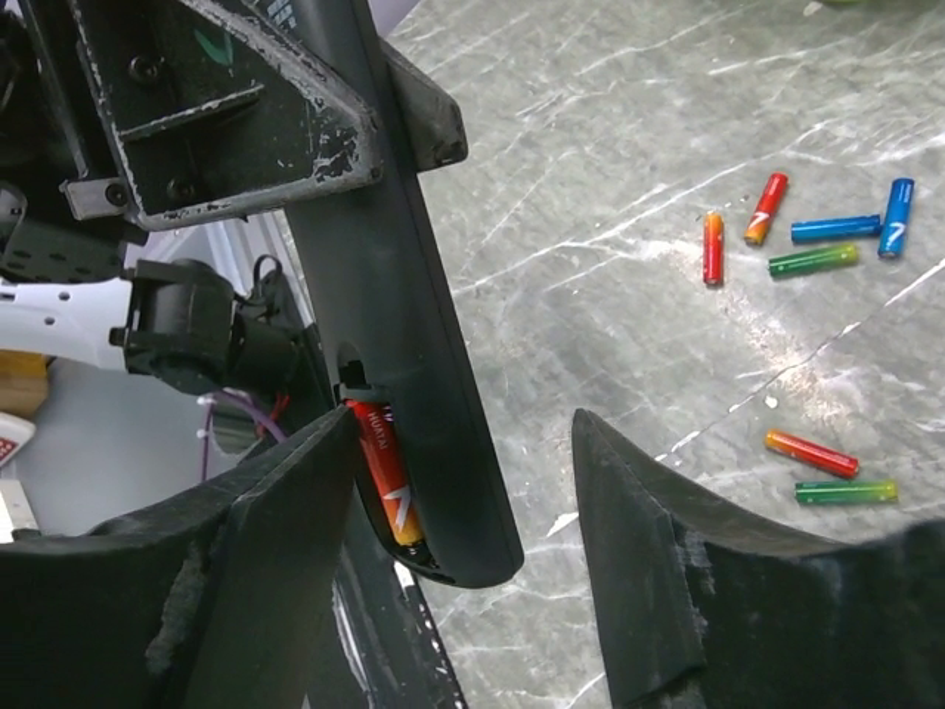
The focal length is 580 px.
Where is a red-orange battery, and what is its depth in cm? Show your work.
Pixel: (378, 439)
Edge pixels: (366, 402), (415, 543)
Apparent size = √((415 − 366)² + (543 − 402)²) = 149 px
Real size ≈ 4.0 cm
Depth = focal length × real size ÷ apparent size = 580 × 4.0 ÷ 149 = 15.6 cm
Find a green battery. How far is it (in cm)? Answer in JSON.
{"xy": [845, 254], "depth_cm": 31.4}
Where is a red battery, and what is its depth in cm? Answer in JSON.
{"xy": [713, 228], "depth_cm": 35.5}
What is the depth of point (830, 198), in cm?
33.3
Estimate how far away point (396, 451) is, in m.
0.15
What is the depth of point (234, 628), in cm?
7.7
